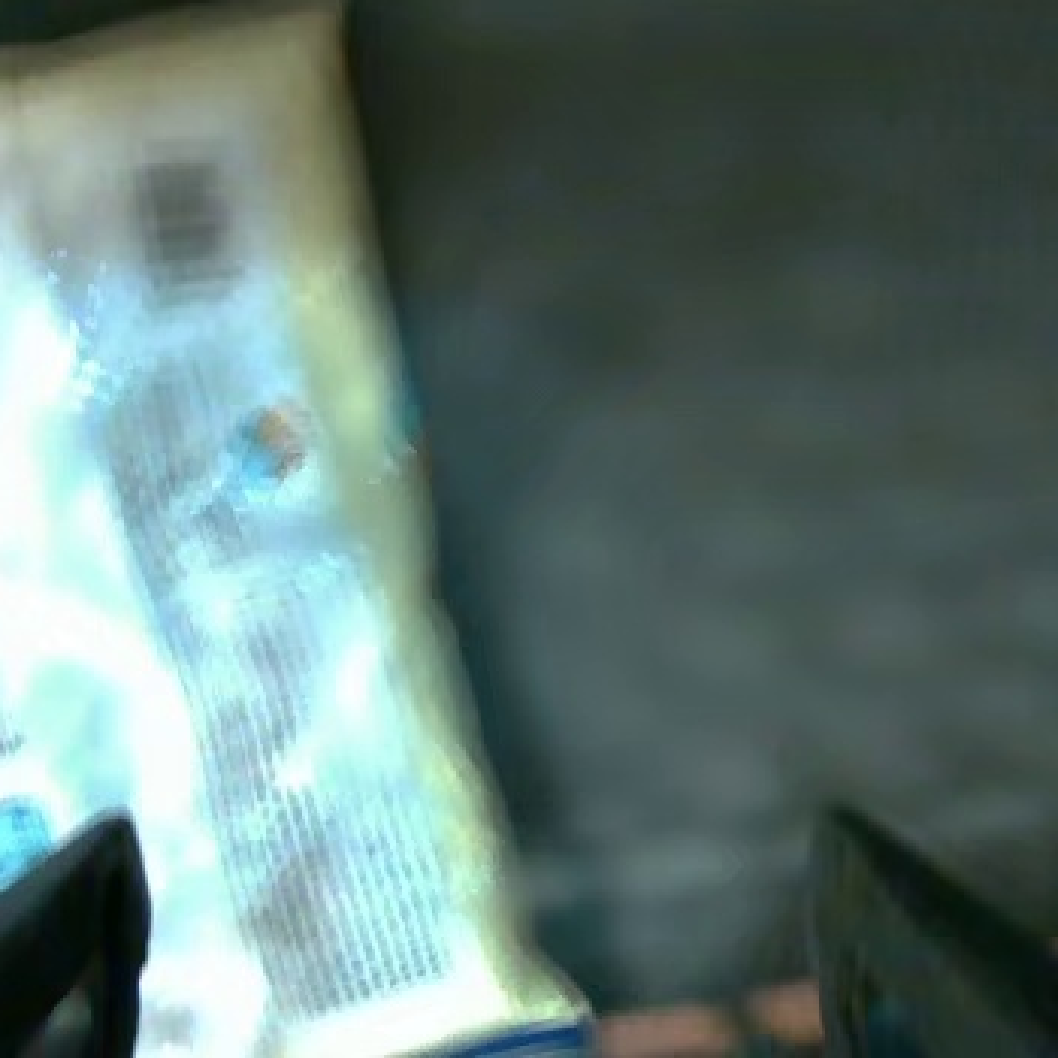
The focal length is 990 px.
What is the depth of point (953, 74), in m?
0.224
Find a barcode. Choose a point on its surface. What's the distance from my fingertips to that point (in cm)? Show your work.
Where the fingertips would meet: at (475, 864), depth ≈ 9.5 cm
Barcode: at (182, 185), depth ≈ 19.0 cm
Ahead = object depth − fingertip depth = 19.0 − 9.5 = 9.5 cm
Right of the fingertips ≈ -5.8 cm
Down from the fingertips ≈ -9.8 cm
Distance = √(ahead² + right² + down²) = √(9.5² + (-5.8)² + (-9.8)²) = 14.8 cm
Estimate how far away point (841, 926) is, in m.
0.084
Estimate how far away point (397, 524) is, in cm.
20.7
